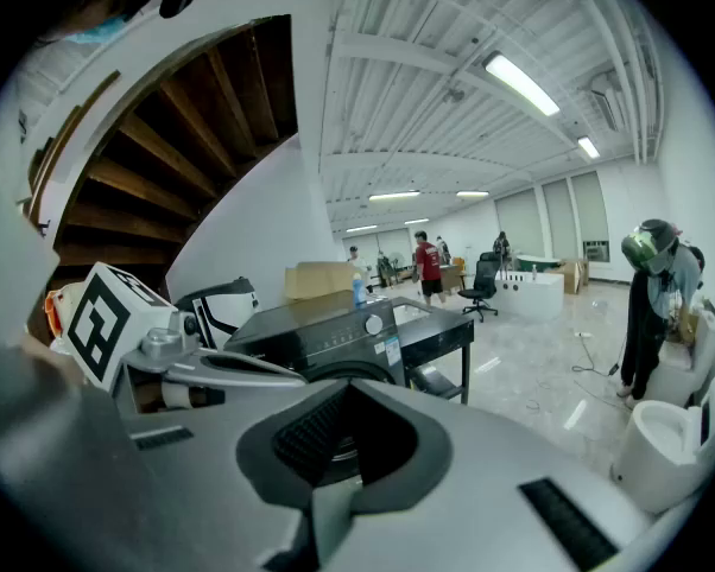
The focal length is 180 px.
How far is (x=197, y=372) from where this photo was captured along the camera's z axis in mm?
91

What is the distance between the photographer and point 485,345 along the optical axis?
6.381 ft

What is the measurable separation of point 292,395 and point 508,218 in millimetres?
6272

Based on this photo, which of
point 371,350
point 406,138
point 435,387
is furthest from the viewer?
point 406,138

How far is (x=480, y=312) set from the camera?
265.7 cm

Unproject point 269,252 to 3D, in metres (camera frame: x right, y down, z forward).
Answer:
(-0.786, -0.304, 1.484)

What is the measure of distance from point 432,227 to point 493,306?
3.426 m

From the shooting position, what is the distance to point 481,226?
465.0 centimetres

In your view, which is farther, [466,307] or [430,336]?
[466,307]

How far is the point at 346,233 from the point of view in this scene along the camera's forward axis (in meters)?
4.733

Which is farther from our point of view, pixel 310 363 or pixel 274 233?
pixel 274 233

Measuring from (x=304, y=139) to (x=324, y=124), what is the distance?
0.953 ft

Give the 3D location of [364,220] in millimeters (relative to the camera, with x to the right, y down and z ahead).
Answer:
(180, -1784, 4690)

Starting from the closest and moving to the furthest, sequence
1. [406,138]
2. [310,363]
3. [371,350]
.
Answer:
[310,363] → [371,350] → [406,138]

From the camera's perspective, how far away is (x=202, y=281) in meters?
1.339

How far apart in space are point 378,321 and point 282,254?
49.36 inches

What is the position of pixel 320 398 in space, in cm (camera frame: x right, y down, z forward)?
(-2.0, 5.9, 8.4)

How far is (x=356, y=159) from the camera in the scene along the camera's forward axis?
2.281 m

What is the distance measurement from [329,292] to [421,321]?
0.611 m

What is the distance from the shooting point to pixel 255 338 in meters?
0.465

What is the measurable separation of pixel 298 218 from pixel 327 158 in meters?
1.320

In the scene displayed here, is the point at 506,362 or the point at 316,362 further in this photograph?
the point at 506,362

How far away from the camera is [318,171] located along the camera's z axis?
2238 millimetres
